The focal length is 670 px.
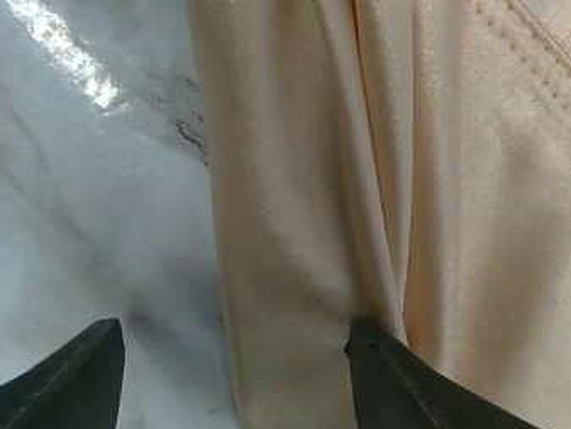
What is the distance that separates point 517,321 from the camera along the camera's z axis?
0.153 m

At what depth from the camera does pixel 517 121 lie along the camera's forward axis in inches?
5.42

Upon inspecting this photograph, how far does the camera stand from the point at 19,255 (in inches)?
6.02

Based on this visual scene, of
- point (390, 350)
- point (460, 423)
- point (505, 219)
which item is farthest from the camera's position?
point (505, 219)

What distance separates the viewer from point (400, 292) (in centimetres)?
14.4

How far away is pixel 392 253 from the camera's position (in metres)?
0.141

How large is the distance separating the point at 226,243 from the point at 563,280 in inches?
2.96

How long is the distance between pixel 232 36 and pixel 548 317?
9.3 cm

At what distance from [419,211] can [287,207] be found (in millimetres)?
27

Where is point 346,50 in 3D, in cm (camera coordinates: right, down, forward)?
(1.1, -3.1, 12.7)

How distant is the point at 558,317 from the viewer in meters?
0.152

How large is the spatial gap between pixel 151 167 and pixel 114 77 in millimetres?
20

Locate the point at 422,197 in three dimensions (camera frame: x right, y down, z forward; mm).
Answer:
(28, -3, 138)

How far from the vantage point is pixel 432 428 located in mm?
84

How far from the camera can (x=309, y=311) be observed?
14.9 cm

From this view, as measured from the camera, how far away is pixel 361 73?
13.0cm

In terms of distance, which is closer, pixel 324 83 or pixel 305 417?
pixel 324 83

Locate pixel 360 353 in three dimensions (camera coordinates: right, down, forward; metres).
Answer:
(0.015, 0.028, 0.133)

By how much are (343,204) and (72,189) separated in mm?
60

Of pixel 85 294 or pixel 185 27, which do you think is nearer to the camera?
pixel 185 27

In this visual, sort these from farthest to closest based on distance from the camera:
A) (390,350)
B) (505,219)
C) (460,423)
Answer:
(505,219) → (390,350) → (460,423)

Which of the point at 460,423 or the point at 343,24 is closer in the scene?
the point at 460,423

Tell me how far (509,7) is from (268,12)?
1.82 inches
